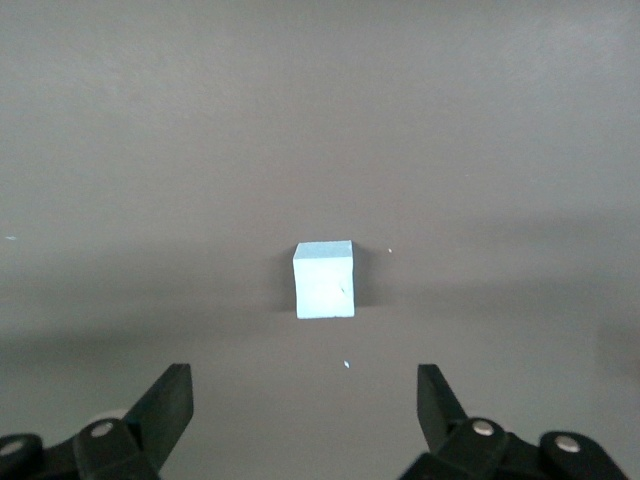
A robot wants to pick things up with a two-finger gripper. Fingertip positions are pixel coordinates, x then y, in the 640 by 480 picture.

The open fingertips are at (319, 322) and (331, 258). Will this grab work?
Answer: No

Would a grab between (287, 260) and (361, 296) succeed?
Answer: Yes

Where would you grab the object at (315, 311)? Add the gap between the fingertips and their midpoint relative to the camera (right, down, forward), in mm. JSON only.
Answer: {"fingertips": [[288, 277], [361, 276]], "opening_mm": 77, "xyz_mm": [2, 37, 405]}

